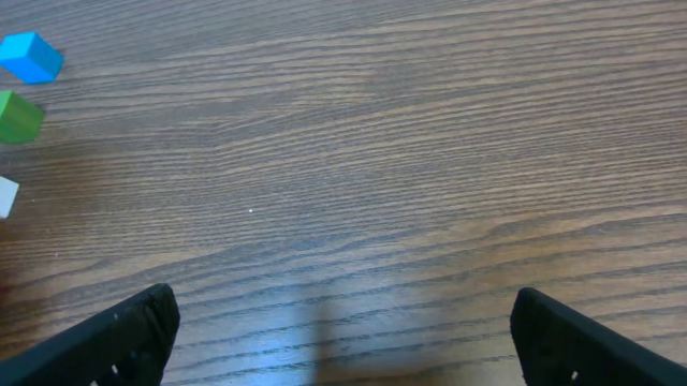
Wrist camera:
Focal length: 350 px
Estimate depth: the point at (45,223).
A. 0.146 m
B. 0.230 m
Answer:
B.
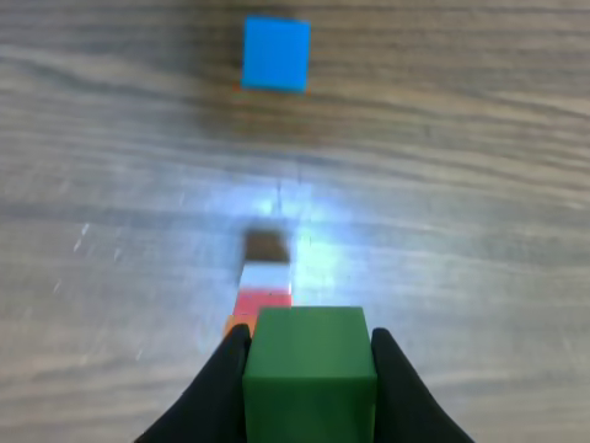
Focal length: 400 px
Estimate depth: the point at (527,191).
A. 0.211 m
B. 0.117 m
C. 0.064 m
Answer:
A.
